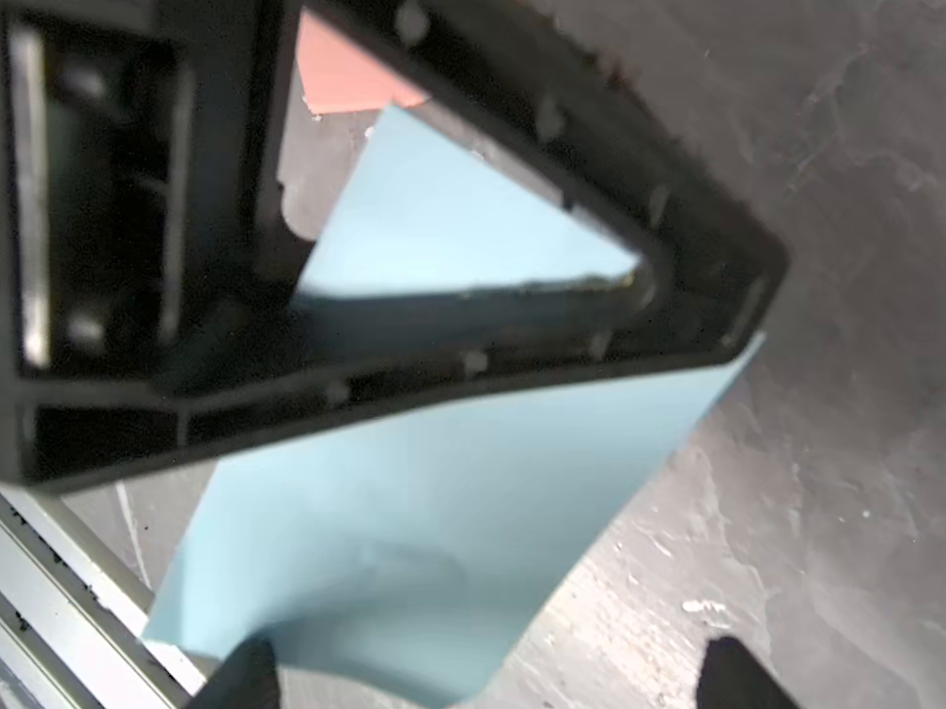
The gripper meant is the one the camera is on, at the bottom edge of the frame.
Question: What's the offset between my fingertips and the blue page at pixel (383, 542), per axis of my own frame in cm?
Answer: left: 1.1 centimeters / up: 2.1 centimeters / forward: 0.4 centimeters

